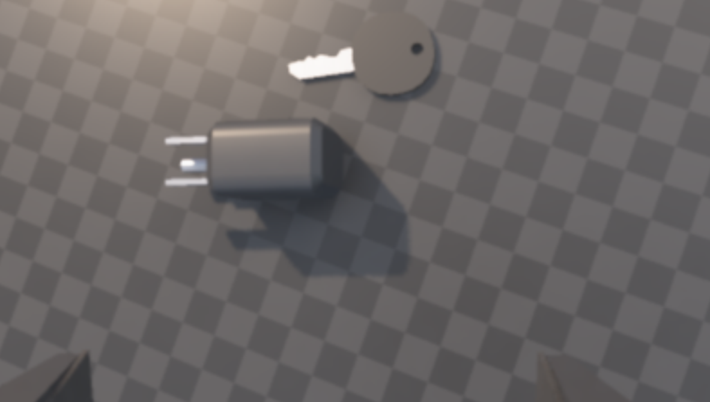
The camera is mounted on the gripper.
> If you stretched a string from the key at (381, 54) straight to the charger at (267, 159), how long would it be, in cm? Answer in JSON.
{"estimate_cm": 5.6}
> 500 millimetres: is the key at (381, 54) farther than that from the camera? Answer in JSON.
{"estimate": false}
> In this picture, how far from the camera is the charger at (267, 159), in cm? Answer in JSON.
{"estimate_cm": 24.7}
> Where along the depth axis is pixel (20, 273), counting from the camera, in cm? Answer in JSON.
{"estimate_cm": 29.8}
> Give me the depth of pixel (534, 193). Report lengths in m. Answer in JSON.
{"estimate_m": 0.265}
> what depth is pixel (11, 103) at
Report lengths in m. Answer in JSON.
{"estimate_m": 0.302}
